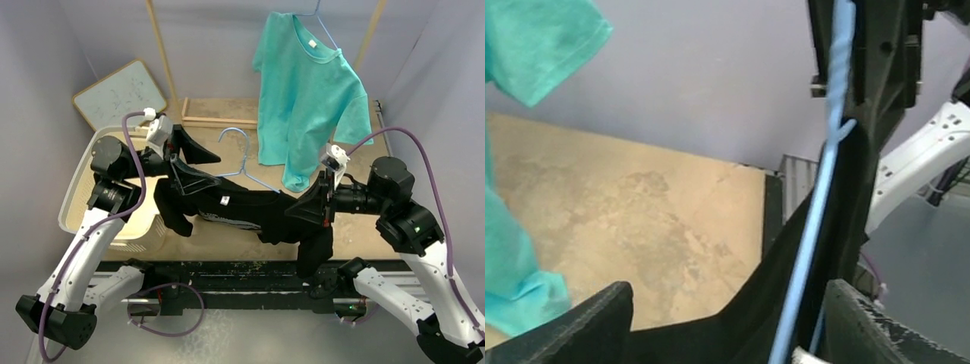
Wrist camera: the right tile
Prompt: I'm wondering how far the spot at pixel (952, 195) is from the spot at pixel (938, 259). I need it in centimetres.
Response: Approx. 21.5 cm

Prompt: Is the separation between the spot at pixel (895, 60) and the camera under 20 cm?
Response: No

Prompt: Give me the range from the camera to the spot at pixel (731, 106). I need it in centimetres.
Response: Approx. 85.5 cm

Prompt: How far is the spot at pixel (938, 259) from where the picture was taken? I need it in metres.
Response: Approx. 0.769 m

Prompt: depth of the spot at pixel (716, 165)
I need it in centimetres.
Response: Approx. 87.1 cm

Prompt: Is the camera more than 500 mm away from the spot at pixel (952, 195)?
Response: Yes

